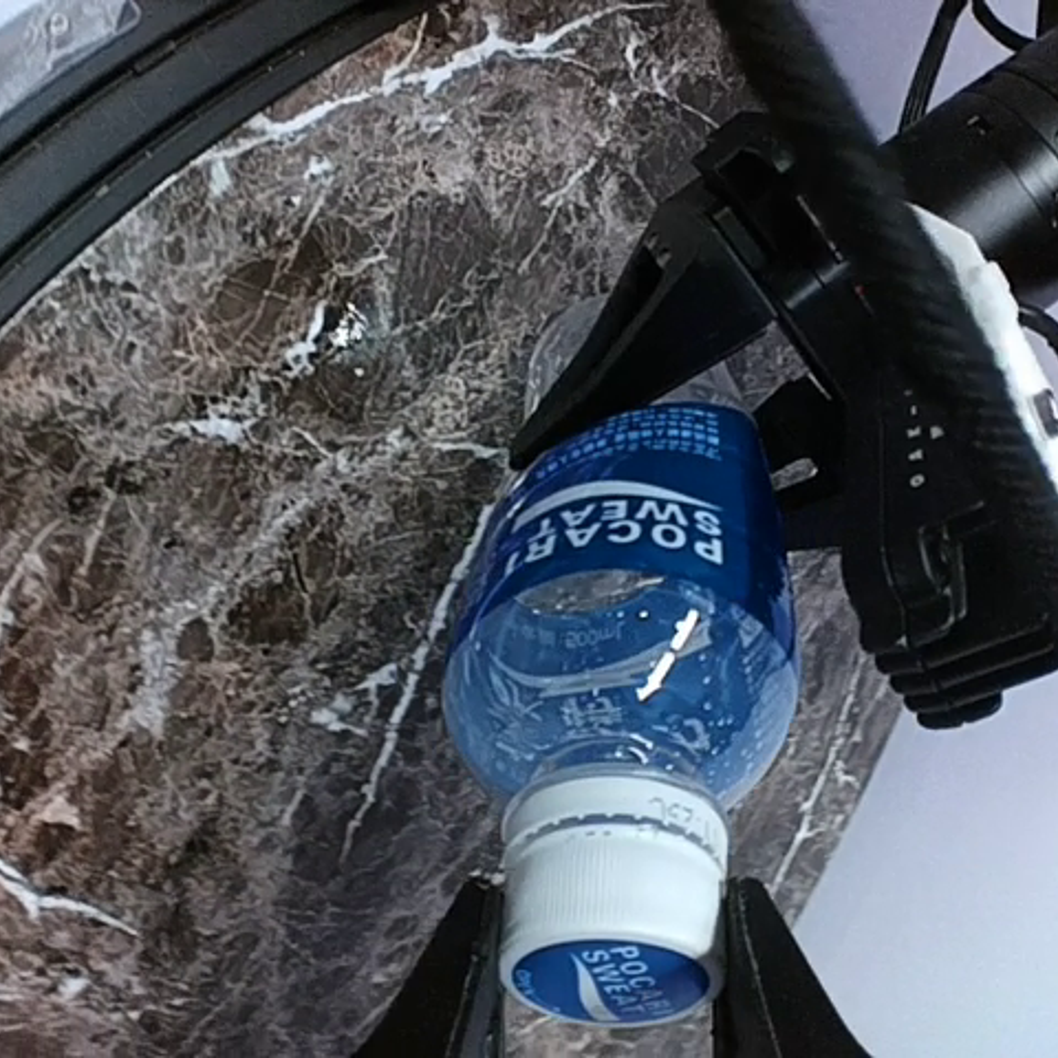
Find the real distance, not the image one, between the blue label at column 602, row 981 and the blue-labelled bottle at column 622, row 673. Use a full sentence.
The segment joining the blue label at column 602, row 981 and the blue-labelled bottle at column 622, row 673 has a length of 4.2 cm.
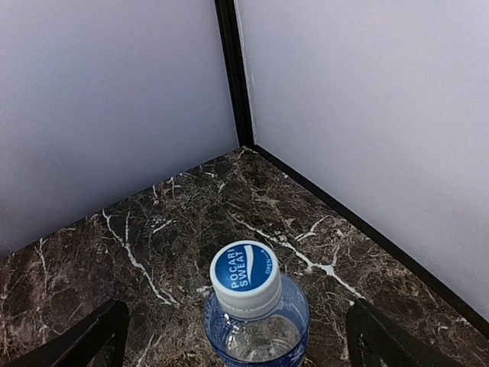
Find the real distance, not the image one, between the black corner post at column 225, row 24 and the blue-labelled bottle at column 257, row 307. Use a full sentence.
The segment joining the black corner post at column 225, row 24 and the blue-labelled bottle at column 257, row 307 has a length of 53.2 cm.
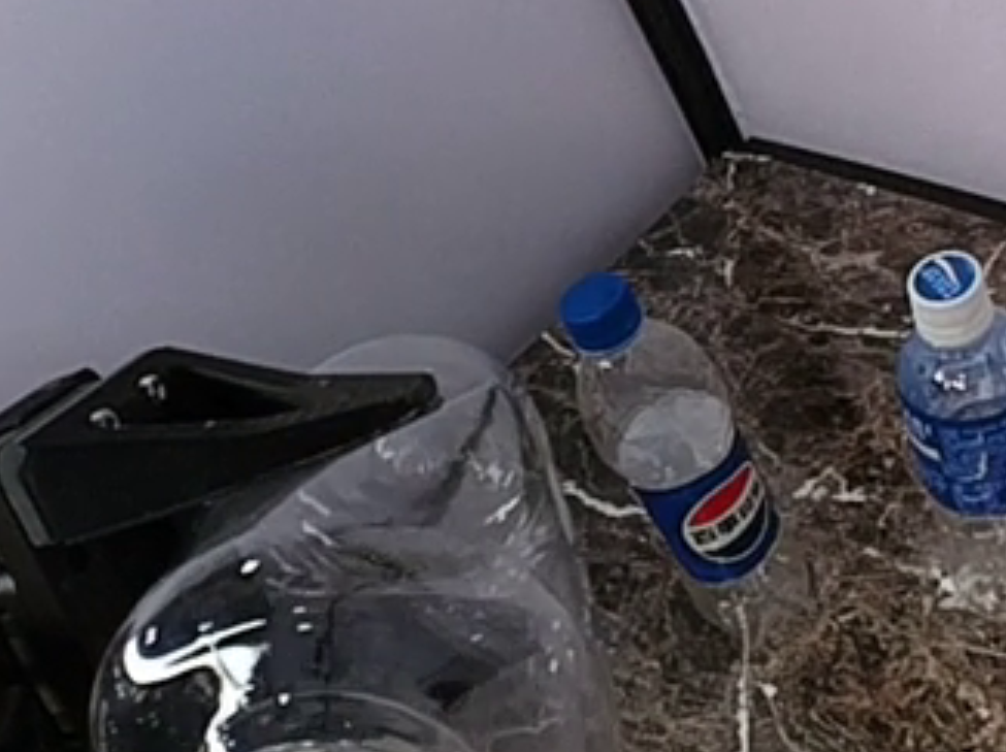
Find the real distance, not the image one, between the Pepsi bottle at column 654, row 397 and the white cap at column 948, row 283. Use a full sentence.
The segment joining the Pepsi bottle at column 654, row 397 and the white cap at column 948, row 283 has a length of 13.1 cm.
